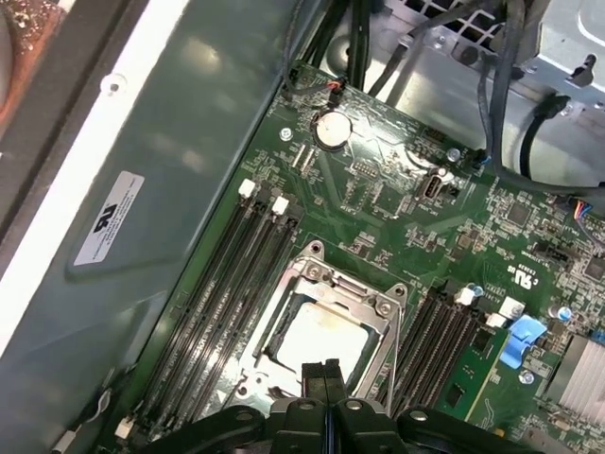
**Question:** Distance to the point at <559, 199> exceeds distance to the point at <95, 51> by how much? Report lengths in centimetres.
**Answer:** roughly 15.5 cm

**Question:** What's the distance from my viewpoint to the point at <37, 168>? Report lengths in centimetres.
**Answer:** roughly 7.0 cm

**Question:** What's the camera depth reading for the point at <552, 93>? Report lengths in centimetres.
**Answer:** roughly 23.4 cm

**Question:** If I drew a straight line from the point at <37, 168> to the point at <559, 199>, how long would it be? Report lengths in centimetres.
**Answer:** roughly 25.9 cm

**Question:** I want to know how far the point at <287, 410> is from the camera. Report lengths in centimetres.
**Answer:** roughly 10.9 cm

